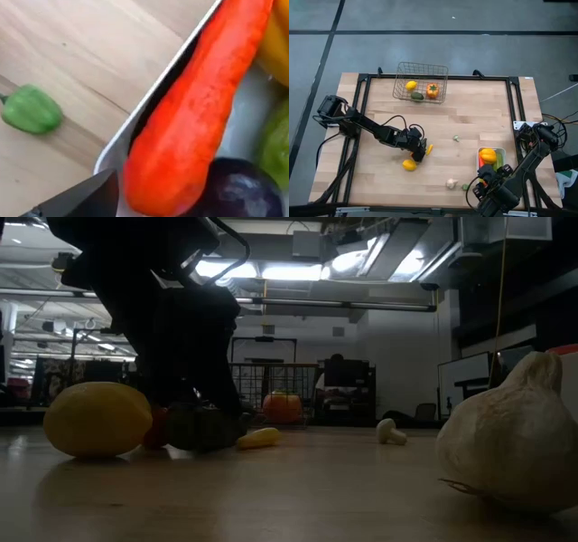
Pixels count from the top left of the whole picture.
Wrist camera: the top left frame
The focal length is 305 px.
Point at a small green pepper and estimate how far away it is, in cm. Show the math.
Position in the image: (32, 109)
Edge pixels: (13, 127), (33, 86)
Apparent span = √((33 − 13)² + (127 − 86)²) = 46 px
Actual span ≈ 2.9 cm
Distance = focal length × actual span / apparent span = 305 × 2.9 / 46 = 19.2 cm
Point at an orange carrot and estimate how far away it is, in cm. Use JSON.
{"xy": [204, 94], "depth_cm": 13.5}
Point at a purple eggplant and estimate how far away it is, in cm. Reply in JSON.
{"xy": [239, 207], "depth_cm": 17.4}
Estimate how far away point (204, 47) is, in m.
0.139
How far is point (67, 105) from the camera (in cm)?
21.2
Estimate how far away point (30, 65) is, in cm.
20.5
